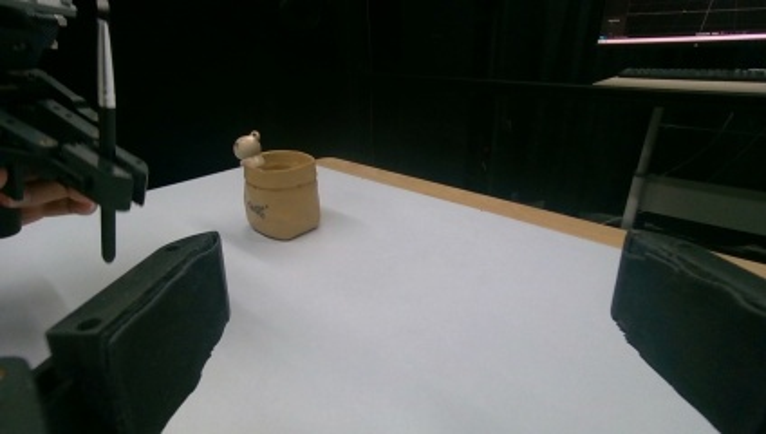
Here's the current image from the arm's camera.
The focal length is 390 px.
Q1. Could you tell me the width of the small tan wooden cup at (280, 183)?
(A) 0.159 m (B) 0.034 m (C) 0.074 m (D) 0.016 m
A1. C

